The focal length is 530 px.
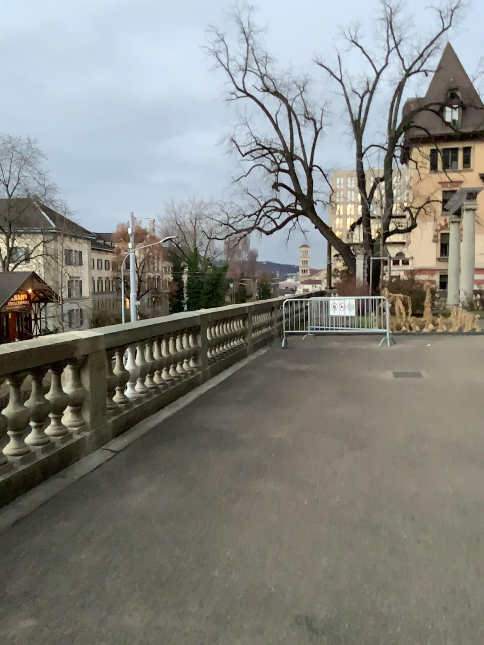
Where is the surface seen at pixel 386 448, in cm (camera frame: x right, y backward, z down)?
(125, -462, 115)

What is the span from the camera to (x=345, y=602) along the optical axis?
249cm

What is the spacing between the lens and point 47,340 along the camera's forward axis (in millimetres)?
4059

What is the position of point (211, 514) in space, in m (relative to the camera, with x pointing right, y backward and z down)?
(-0.19, -3.49, 1.30)

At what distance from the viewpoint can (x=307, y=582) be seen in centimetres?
267

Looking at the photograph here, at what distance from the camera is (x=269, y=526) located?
328cm

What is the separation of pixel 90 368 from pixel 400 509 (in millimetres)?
2869

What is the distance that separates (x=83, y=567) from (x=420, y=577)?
5.78ft

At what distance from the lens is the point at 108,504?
369 centimetres

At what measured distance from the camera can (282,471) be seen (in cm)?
422

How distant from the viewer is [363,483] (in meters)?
3.88

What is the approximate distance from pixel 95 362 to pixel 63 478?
1114mm

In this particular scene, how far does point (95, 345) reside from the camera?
4.82 m

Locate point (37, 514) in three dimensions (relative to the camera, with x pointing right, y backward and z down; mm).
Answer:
(-1344, -3529, 1314)

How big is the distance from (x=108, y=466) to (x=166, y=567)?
67.7 inches

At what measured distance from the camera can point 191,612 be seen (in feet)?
8.09
